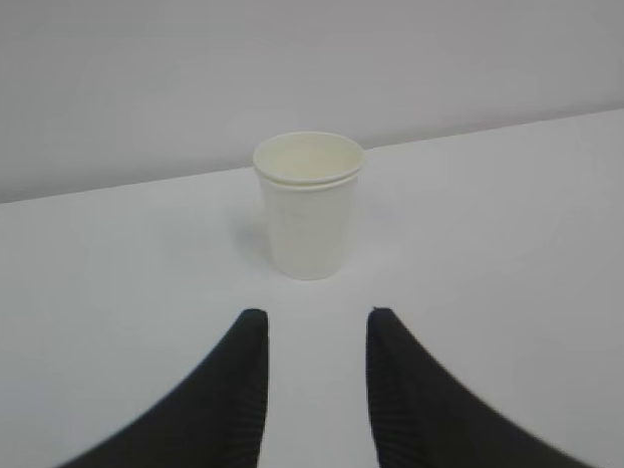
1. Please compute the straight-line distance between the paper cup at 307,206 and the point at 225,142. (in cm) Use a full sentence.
The straight-line distance between the paper cup at 307,206 and the point at 225,142 is 21.9cm.
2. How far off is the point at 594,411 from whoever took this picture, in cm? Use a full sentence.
From where the picture was taken, the point at 594,411 is about 26.3cm away.
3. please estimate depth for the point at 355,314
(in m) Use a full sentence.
The z-distance from the camera to the point at 355,314 is 0.320m.
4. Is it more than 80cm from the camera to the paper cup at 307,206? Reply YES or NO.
NO
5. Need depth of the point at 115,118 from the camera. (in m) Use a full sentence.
The range from the camera to the point at 115,118 is 0.441m.
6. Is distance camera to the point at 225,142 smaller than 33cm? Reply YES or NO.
NO
